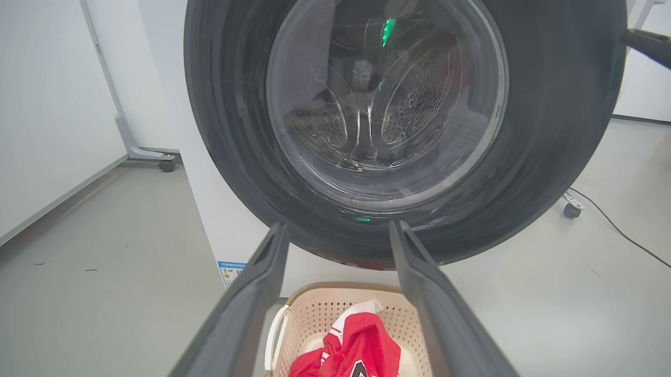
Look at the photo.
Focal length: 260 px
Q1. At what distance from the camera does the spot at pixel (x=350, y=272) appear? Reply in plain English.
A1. The depth is 0.478 metres.

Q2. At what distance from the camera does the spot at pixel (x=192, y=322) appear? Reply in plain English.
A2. The depth is 0.470 metres.

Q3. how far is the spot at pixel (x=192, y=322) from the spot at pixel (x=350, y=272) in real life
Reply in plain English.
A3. It comes to 0.310 metres.

